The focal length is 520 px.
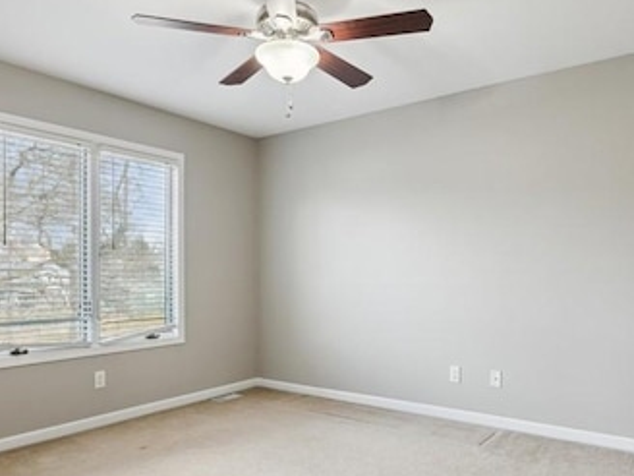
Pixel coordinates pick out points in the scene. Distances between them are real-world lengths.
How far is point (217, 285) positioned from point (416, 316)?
195cm

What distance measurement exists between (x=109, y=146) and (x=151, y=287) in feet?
3.94

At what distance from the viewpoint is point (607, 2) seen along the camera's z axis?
9.05 feet

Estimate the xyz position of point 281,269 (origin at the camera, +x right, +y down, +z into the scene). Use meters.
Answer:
(-0.35, 0.34, 5.26)

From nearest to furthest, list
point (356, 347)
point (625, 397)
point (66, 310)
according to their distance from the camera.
point (625, 397), point (66, 310), point (356, 347)

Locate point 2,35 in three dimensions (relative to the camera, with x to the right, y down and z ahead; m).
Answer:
(-1.86, -1.19, 3.26)

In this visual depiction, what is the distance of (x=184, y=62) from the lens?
359cm

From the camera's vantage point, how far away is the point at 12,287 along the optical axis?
362cm

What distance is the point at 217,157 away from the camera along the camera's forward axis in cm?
508

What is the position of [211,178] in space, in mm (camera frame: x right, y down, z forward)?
(-989, -542, 5020)

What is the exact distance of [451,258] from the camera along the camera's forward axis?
4.12m

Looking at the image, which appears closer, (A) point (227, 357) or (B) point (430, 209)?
(B) point (430, 209)

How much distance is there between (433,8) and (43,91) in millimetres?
2759

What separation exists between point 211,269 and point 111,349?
1200 millimetres

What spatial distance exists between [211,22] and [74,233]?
194cm

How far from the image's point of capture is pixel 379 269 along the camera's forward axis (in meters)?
4.55

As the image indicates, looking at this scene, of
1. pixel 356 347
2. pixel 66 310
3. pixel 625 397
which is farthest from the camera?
pixel 356 347

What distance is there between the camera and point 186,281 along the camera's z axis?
474 cm

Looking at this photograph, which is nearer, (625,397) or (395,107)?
(625,397)

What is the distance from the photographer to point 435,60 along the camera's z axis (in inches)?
139

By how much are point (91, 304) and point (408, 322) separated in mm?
2535

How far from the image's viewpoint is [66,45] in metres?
3.38
